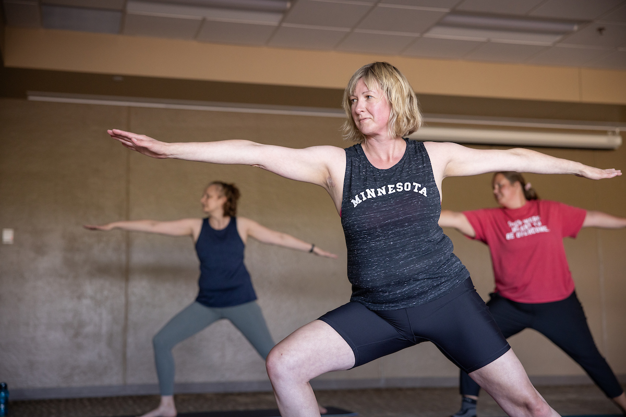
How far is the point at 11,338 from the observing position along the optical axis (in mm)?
4809

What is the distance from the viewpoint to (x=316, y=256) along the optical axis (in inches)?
215

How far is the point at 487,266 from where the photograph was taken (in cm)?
577

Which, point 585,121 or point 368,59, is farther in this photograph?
point 585,121

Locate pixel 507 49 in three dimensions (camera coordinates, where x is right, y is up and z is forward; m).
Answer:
(1.65, 1.35, 4.86)

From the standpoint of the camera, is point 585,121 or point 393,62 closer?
point 393,62

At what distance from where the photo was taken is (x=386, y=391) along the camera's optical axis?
516 cm

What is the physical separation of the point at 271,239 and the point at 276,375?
8.13ft

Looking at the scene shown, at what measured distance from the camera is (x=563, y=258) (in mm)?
3473

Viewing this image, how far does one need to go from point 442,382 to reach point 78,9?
449 centimetres

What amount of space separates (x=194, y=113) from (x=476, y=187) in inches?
114

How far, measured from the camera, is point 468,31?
4488 mm

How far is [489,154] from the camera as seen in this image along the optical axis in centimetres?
190

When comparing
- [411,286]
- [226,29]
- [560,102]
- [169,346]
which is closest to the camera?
[411,286]

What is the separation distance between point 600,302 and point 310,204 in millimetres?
3206

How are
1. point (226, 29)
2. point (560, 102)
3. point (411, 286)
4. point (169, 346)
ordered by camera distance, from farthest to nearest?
1. point (560, 102)
2. point (226, 29)
3. point (169, 346)
4. point (411, 286)

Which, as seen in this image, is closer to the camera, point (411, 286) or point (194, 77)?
point (411, 286)

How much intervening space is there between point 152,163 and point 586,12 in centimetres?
375

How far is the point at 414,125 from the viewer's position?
1.89m

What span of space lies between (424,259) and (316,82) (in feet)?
10.8

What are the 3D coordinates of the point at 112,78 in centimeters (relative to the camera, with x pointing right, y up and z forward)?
(-158, 103, 452)

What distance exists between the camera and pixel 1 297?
15.9 ft

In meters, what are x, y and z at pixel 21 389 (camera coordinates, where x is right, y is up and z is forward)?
(-2.42, -1.50, 4.76)
